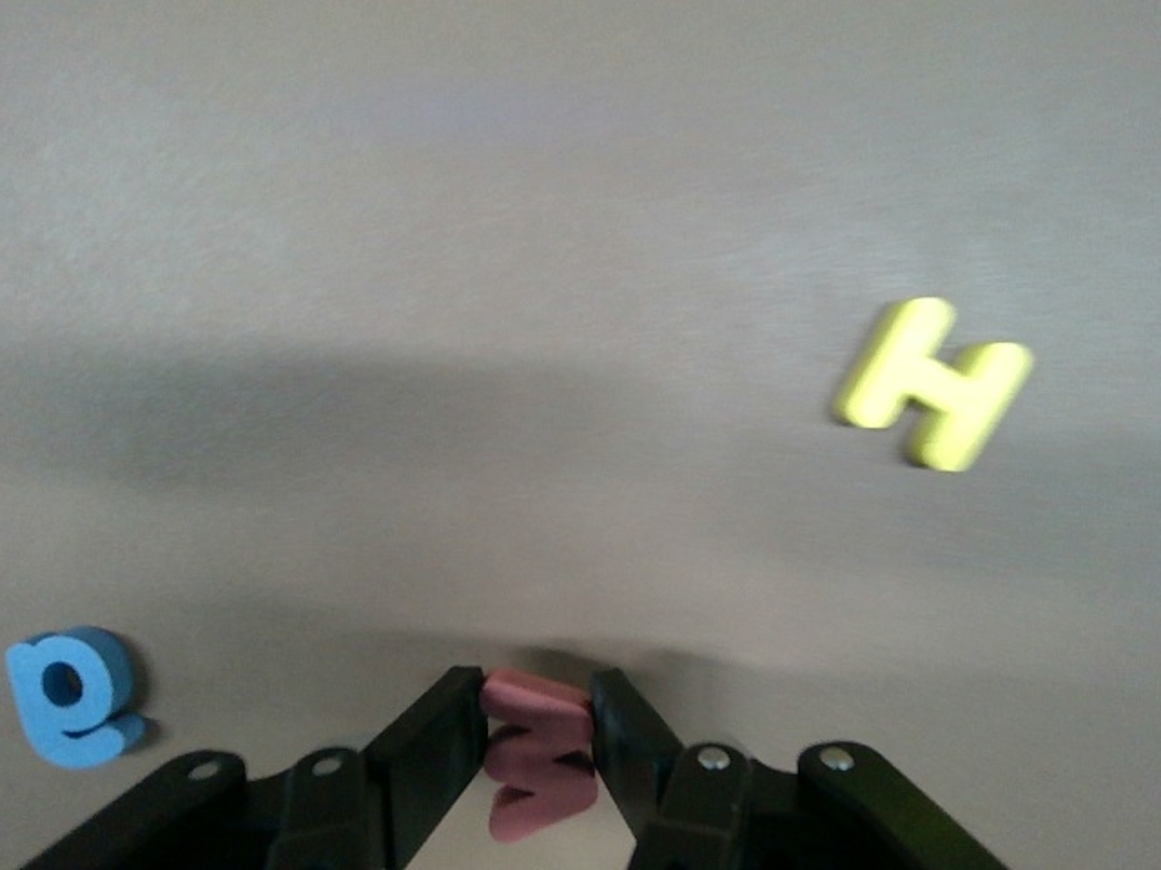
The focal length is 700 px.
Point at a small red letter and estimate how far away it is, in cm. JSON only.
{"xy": [539, 753], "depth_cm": 14.3}
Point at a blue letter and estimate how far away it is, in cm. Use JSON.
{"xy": [73, 695], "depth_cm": 16.9}
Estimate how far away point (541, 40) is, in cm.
15.4
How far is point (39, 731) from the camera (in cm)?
16.6
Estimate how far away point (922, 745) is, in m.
0.172
